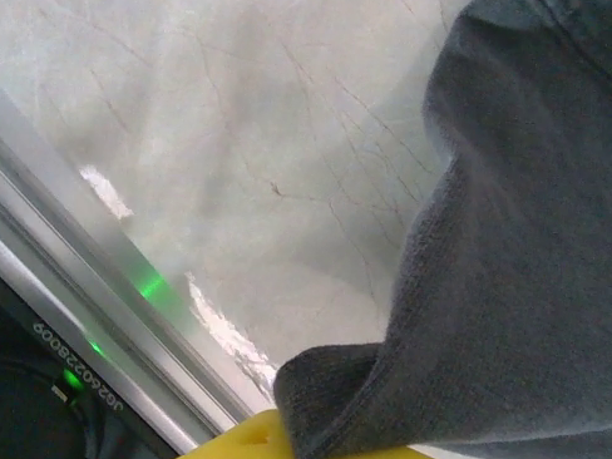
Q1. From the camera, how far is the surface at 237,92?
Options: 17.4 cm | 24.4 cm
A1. 17.4 cm

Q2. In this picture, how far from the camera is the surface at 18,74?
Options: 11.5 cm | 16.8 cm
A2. 16.8 cm

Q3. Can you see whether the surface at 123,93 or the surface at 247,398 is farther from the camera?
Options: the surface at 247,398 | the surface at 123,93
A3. the surface at 247,398

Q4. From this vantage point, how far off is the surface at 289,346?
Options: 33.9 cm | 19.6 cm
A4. 19.6 cm

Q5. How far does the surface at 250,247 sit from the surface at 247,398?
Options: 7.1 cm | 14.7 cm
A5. 7.1 cm

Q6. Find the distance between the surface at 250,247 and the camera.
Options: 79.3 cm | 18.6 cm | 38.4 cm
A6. 18.6 cm

